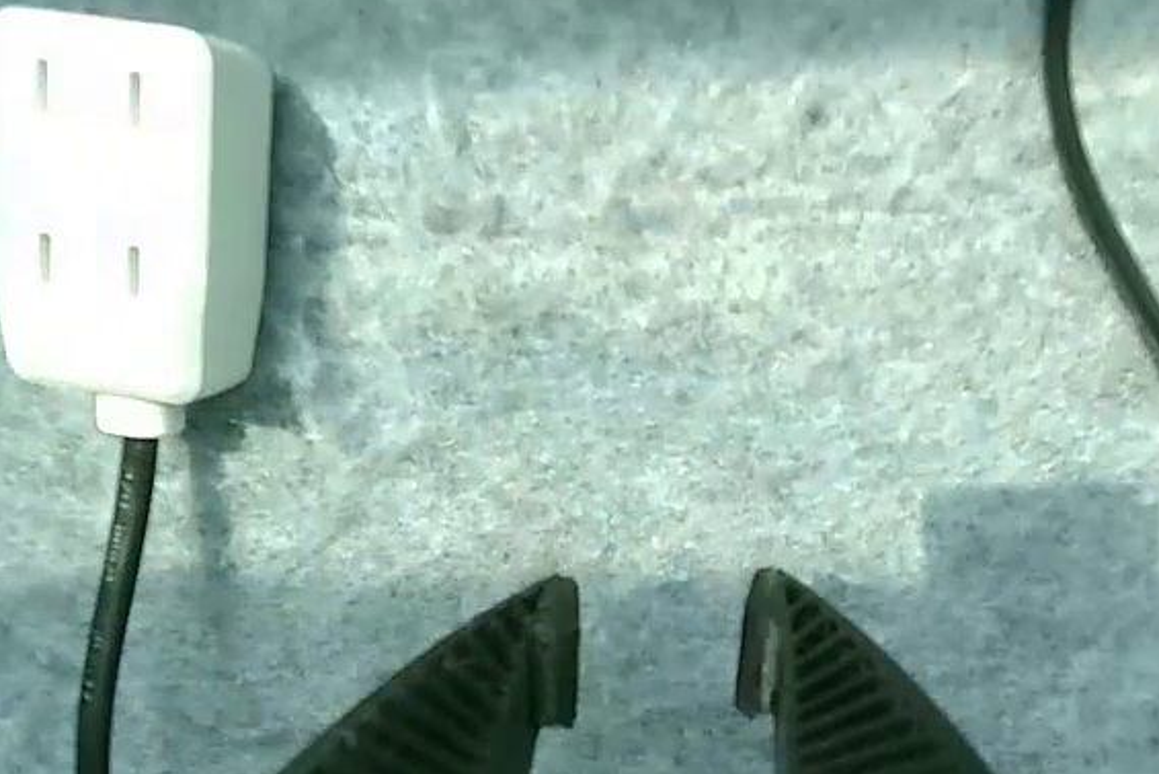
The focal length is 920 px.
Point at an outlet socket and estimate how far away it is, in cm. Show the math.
Location: (126, 198)
Opposite edges: (129, 21), (129, 397)
Size in the image = 397 - 21 = 376 px
True size ~ 4.8 cm
Distance = focal length * true size / size in the image = 920 * 4.8 / 376 = 11.7 cm
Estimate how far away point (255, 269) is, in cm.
13.5
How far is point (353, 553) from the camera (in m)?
0.154
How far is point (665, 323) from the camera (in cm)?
14.0
